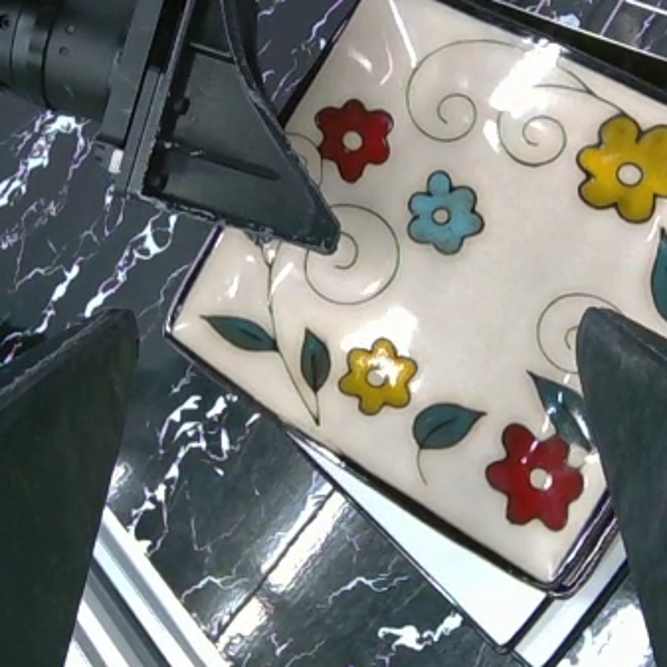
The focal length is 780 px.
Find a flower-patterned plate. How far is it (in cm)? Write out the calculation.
Pixel: (511, 189)
Edges: (364, 475), (580, 56)
Size in the image = sqrt((580 - 364)^2 + (475 - 56)^2) = 471 px
Actual size ≈ 21.8 cm
Distance from the camera = focal length * actual size / size in the image = 780 * 21.8 / 471 = 36.1 cm
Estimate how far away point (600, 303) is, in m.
0.34
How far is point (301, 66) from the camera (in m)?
0.51
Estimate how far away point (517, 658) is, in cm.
31.9
